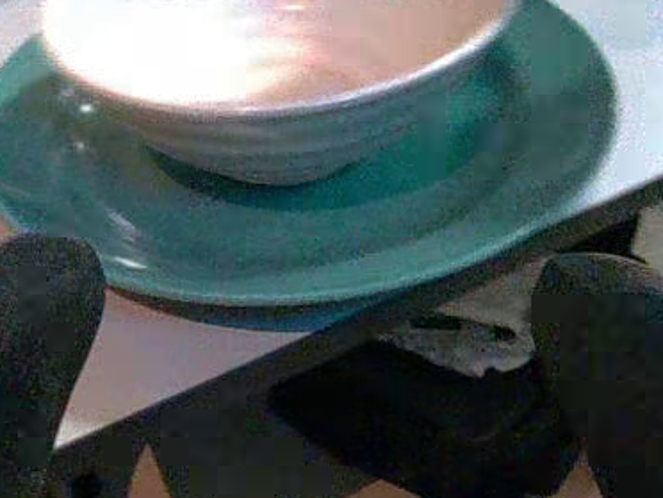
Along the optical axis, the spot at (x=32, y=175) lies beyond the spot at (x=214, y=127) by 4.3 cm.
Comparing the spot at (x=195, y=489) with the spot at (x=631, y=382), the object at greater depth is the spot at (x=195, y=489).
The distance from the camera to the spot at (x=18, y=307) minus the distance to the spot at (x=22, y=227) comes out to -13.9 cm.
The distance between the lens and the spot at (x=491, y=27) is 21.6 cm.
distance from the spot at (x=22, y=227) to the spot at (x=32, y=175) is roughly 3.5 cm
